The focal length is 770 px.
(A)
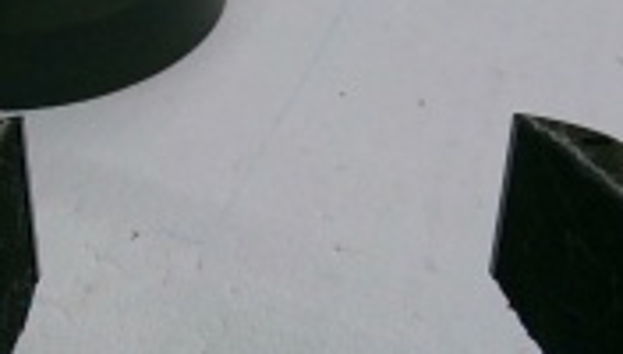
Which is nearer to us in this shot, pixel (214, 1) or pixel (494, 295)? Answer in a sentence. Of pixel (494, 295) and pixel (214, 1), the one nearer the lens is pixel (494, 295).
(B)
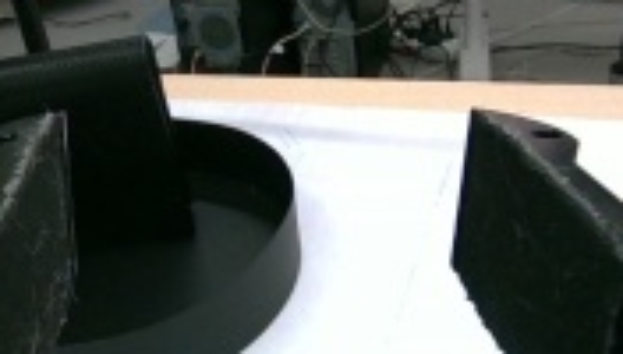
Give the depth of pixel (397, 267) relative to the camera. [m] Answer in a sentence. Along the camera's viewing axis, pixel (397, 267) is 0.301m out.
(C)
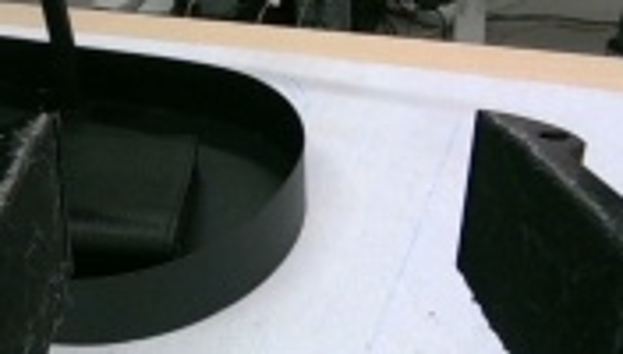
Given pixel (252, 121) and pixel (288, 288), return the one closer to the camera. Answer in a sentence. In the comparison between pixel (252, 121) and pixel (288, 288), the closer to the camera is pixel (288, 288).
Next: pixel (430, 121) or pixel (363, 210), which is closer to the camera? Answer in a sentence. Of pixel (363, 210) and pixel (430, 121), the one nearer the lens is pixel (363, 210).
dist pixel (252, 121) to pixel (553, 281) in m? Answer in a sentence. Going straight from pixel (252, 121) to pixel (553, 281) covers 0.264m.
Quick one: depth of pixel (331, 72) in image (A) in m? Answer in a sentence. The distance from the camera to pixel (331, 72) in image (A) is 0.271m.
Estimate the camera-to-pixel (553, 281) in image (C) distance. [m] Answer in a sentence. Seen from the camera, pixel (553, 281) in image (C) lies at a depth of 0.093m.
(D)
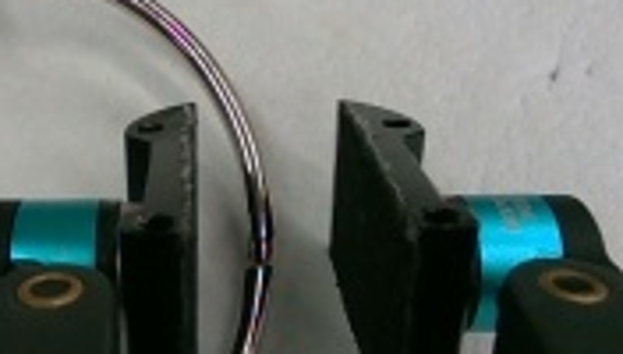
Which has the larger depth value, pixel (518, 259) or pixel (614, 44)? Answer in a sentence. Of pixel (518, 259) and pixel (614, 44), the one farther from the camera is pixel (614, 44).
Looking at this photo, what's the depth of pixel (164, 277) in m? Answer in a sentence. Seen from the camera, pixel (164, 277) lies at a depth of 0.072m.
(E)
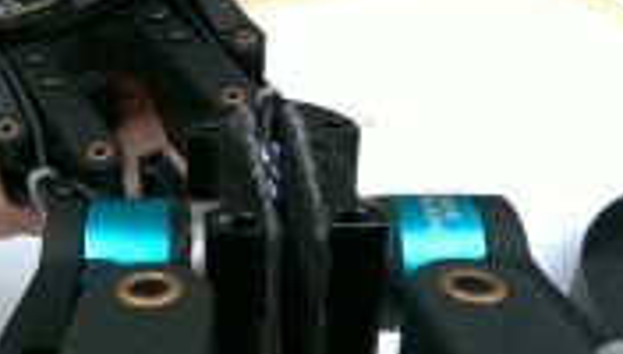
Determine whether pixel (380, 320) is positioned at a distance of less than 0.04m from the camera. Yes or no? no
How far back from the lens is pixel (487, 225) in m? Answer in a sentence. Pixel (487, 225) appears at a camera distance of 0.096m.
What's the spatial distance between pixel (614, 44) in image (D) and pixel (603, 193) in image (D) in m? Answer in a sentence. The distance of pixel (614, 44) in image (D) from pixel (603, 193) in image (D) is about 0.027m.
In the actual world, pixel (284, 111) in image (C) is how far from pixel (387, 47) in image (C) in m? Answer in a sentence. Between pixel (284, 111) in image (C) and pixel (387, 47) in image (C), the distance is 0.156m.
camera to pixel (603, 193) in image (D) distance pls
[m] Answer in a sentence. The estimated depth of pixel (603, 193) in image (D) from the camera is 0.117m.
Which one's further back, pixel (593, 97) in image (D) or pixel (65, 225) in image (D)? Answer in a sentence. Comparing pixel (65, 225) in image (D) and pixel (593, 97) in image (D), the more distant object is pixel (593, 97) in image (D).
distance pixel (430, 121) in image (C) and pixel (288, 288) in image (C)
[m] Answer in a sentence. The actual distance between pixel (430, 121) in image (C) and pixel (288, 288) in image (C) is close to 0.128m.
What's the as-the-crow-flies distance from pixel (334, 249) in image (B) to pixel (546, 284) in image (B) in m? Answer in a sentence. The actual distance between pixel (334, 249) in image (B) and pixel (546, 284) in image (B) is close to 0.221m.
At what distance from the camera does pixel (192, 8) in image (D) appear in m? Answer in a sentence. Pixel (192, 8) in image (D) lies at roughly 0.130m from the camera.
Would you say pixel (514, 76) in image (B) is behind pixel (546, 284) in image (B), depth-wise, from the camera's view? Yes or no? yes
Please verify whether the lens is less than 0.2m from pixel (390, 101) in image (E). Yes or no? no
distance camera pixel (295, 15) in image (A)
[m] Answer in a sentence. From the lens, pixel (295, 15) in image (A) is about 0.298m away.
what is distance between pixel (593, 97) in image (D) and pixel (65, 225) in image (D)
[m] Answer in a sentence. The 3D distance between pixel (593, 97) in image (D) and pixel (65, 225) in image (D) comes to 0.084m.
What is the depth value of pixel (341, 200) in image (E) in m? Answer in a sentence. From where the picture was taken, pixel (341, 200) in image (E) is about 0.091m away.
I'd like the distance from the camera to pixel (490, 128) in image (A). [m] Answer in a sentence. In camera coordinates, pixel (490, 128) in image (A) has a depth of 0.253m.
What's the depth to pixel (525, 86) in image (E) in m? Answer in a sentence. Pixel (525, 86) in image (E) lies at roughly 0.536m from the camera.
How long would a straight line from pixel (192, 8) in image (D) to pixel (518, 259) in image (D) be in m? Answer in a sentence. Going straight from pixel (192, 8) in image (D) to pixel (518, 259) in image (D) covers 0.073m.
